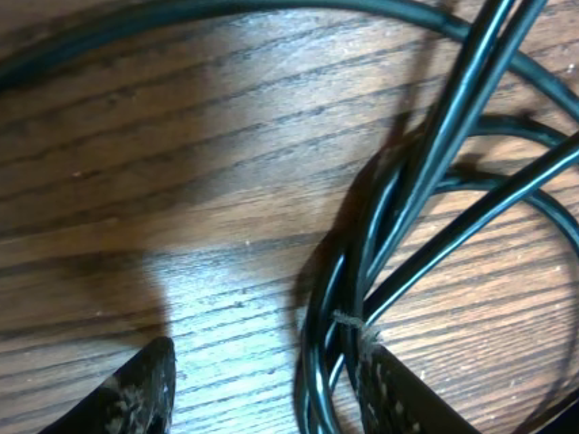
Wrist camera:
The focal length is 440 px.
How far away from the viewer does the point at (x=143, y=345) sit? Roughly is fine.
The point at (x=143, y=345) sits about 10 centimeters away.
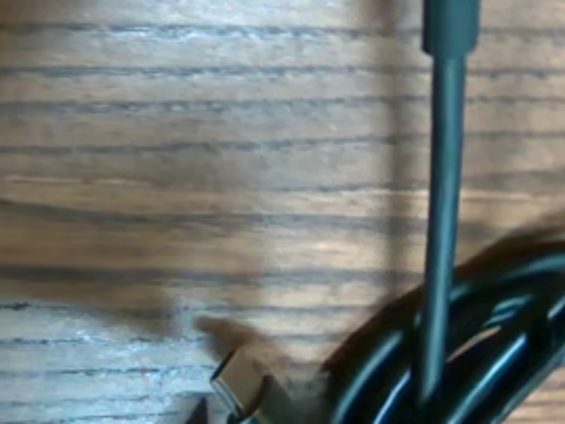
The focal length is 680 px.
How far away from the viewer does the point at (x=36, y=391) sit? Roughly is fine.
The point at (x=36, y=391) sits about 10 centimeters away.
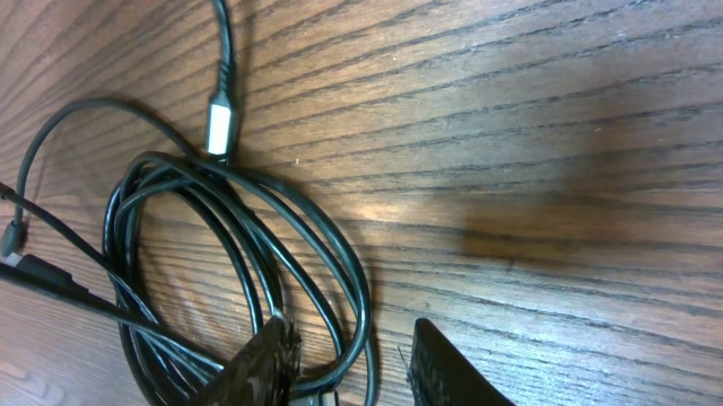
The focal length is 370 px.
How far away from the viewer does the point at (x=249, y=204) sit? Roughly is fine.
The point at (x=249, y=204) sits about 15 centimeters away.
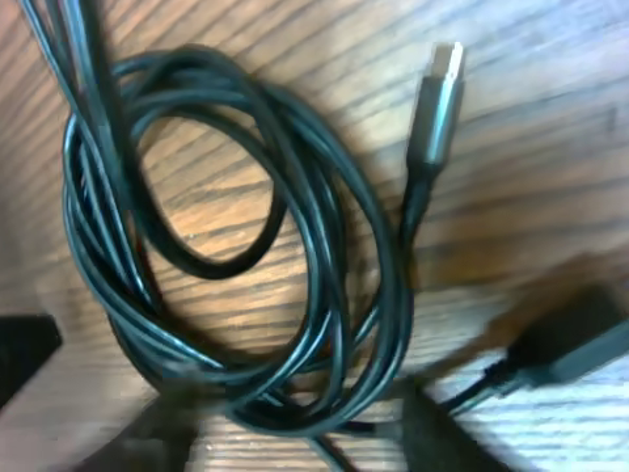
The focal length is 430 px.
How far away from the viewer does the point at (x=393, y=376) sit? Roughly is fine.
The point at (x=393, y=376) sits about 12 centimeters away.
